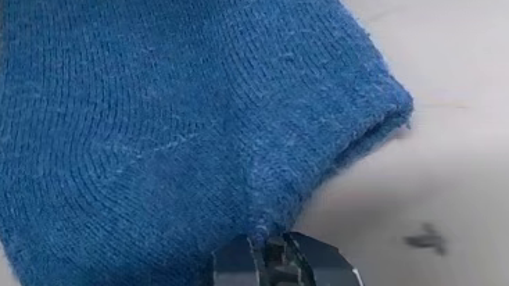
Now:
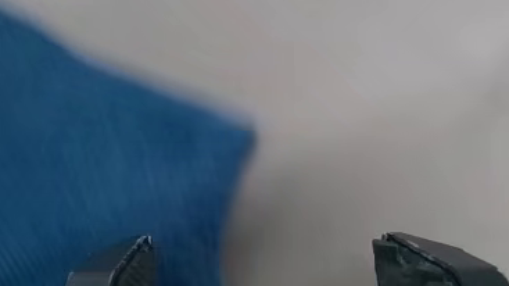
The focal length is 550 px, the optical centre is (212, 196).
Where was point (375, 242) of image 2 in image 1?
on the gripper
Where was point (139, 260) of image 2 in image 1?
on the gripper
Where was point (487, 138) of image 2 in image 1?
out of view
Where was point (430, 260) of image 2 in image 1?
on the gripper
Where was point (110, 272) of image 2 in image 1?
on the gripper
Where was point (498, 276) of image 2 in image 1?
on the gripper
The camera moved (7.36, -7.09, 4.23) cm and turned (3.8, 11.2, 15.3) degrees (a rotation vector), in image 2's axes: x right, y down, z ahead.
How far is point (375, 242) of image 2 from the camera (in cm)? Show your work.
Match in image 1: it moves with the camera, so can't triangulate
Estimated depth ≈ 10.7 cm
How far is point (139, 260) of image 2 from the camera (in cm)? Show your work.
Match in image 1: it moves with the camera, so can't triangulate
Estimated depth ≈ 9.2 cm
